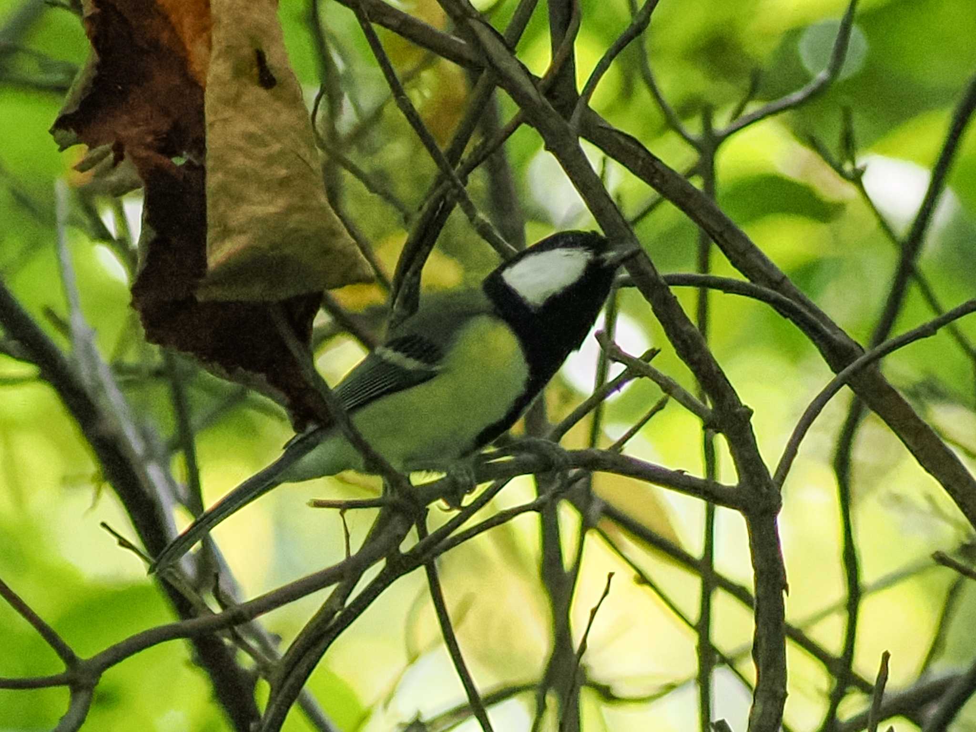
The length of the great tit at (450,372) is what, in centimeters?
It's about 13.3 centimeters long.
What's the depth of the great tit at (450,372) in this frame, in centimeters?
The great tit at (450,372) sits about 43.0 centimeters away.
